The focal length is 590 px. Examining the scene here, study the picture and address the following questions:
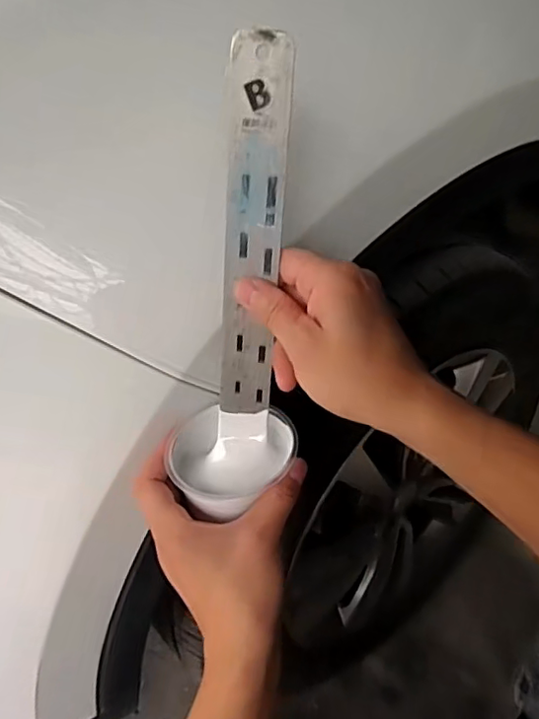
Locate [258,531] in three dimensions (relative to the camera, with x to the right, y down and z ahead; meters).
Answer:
(-0.006, 0.100, 0.342)

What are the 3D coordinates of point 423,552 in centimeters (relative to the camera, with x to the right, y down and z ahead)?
(26.2, 32.9, 98.8)

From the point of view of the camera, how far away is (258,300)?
13.21 inches

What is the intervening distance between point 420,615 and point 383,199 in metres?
0.802

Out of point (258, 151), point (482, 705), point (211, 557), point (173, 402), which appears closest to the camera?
point (258, 151)

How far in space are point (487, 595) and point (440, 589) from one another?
0.247 ft

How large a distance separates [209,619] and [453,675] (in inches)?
30.12

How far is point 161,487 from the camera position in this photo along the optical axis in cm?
37.3

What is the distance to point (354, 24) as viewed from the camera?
0.589m

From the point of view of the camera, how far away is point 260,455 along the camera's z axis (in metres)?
0.391

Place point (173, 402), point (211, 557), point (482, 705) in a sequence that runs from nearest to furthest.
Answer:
point (211, 557), point (173, 402), point (482, 705)

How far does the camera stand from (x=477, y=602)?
3.204 feet

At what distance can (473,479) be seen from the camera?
31.1 cm

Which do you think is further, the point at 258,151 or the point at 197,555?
the point at 197,555

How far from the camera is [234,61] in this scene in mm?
296

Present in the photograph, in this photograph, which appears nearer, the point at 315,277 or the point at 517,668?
the point at 315,277

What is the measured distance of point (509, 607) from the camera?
959 millimetres

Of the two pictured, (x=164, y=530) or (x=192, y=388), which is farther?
(x=192, y=388)

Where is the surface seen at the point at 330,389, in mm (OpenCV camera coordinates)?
(32, 16, 308)

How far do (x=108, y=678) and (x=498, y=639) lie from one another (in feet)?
2.234

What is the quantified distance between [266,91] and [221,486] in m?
0.238

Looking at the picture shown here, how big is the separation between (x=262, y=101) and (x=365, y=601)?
0.778 metres

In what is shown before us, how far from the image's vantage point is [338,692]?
0.945 metres
